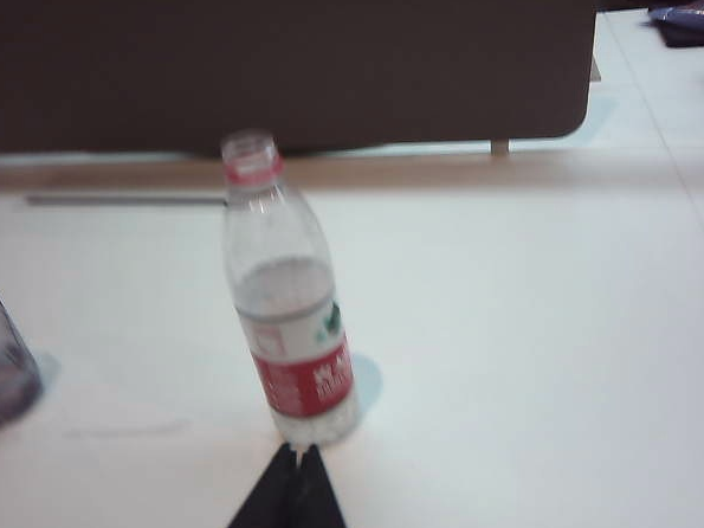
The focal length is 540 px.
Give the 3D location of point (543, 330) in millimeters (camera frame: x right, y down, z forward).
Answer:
(160, 56, 452)

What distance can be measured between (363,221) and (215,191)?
245mm

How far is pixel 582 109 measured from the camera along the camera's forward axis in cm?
65.6

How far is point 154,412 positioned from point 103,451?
0.044 meters

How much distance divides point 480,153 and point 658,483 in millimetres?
497

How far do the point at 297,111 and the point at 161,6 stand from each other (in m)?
0.217

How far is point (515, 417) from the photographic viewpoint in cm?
38.6

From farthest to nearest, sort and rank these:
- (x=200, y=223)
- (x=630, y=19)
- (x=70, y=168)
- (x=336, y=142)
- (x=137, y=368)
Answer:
(x=630, y=19)
(x=70, y=168)
(x=336, y=142)
(x=200, y=223)
(x=137, y=368)

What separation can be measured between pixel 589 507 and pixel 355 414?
0.527 ft

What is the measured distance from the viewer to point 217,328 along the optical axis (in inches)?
20.12

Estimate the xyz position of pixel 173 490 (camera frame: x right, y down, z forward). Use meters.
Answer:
(-0.123, 0.156, 0.373)

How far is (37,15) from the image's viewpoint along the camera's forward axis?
2.481 ft

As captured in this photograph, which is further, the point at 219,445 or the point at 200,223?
the point at 200,223

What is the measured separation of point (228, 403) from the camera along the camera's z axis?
432mm

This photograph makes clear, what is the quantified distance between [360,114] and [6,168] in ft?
2.135

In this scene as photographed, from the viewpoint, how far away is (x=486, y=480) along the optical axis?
1.151 feet

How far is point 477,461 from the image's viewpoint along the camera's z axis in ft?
1.188

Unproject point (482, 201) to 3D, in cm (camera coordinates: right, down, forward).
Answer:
(15.4, -7.4, 63.6)

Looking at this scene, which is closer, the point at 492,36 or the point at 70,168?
the point at 492,36

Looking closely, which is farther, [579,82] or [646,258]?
[579,82]

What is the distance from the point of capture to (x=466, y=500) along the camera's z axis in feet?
1.119

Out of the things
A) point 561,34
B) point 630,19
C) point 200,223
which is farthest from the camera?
point 630,19

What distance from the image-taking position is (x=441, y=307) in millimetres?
493
